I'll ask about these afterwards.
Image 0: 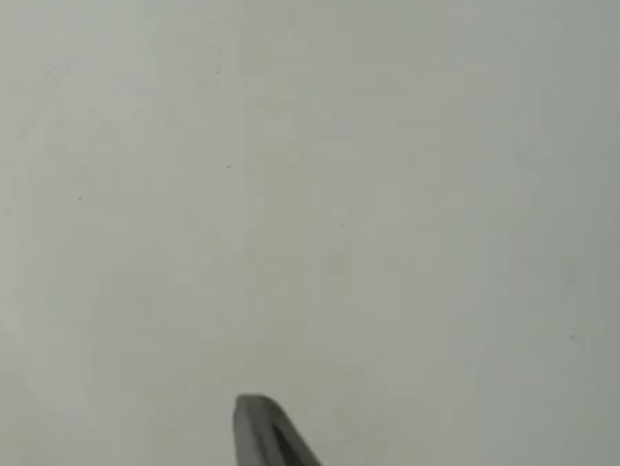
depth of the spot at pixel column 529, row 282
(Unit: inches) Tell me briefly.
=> Somewhere near 21.9 inches.
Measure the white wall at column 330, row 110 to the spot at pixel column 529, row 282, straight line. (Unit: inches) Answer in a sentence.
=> I get 7.6 inches.
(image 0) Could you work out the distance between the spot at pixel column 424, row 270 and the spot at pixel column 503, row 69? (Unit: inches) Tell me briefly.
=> Roughly 5.6 inches in a straight line.
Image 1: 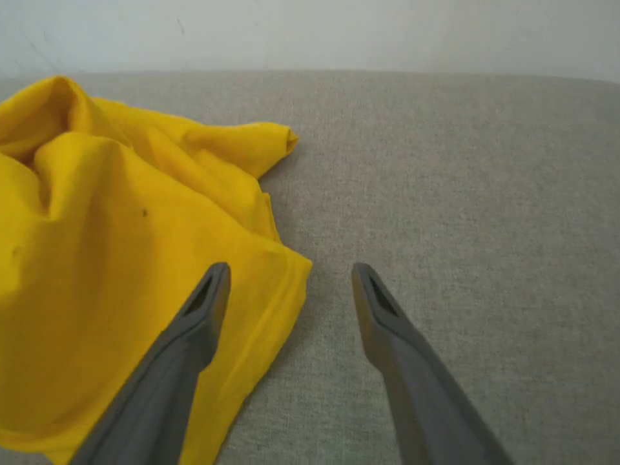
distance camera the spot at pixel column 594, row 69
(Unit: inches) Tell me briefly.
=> Looks like 15.8 inches.
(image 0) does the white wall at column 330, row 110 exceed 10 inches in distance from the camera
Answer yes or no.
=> yes
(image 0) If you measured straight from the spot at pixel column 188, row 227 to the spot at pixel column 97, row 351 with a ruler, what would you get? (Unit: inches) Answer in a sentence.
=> The distance is about 4.6 inches.
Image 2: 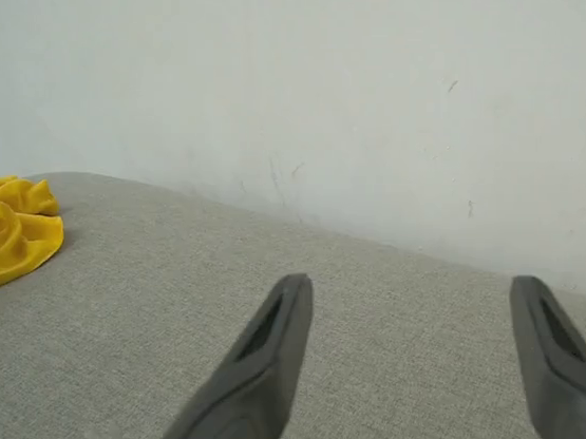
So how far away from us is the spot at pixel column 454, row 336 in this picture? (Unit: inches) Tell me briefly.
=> Somewhere near 13.1 inches.
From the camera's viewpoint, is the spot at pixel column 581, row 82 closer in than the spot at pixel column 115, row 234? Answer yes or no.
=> yes
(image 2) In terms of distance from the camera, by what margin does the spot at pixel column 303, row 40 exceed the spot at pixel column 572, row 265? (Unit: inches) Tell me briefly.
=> by 3.4 inches
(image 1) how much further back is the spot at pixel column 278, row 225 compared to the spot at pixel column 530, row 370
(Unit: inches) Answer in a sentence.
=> The gap is 1.7 inches.
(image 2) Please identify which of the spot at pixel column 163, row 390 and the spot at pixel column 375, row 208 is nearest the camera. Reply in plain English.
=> The spot at pixel column 163, row 390, by the look of it.
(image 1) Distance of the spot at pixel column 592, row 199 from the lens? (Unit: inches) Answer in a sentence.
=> The camera is 8.6 inches from the spot at pixel column 592, row 199.
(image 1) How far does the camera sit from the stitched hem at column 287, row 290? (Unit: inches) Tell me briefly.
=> Somewhere near 6.0 inches.
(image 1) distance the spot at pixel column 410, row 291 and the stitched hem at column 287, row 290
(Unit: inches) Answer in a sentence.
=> They're about 2.8 inches apart.
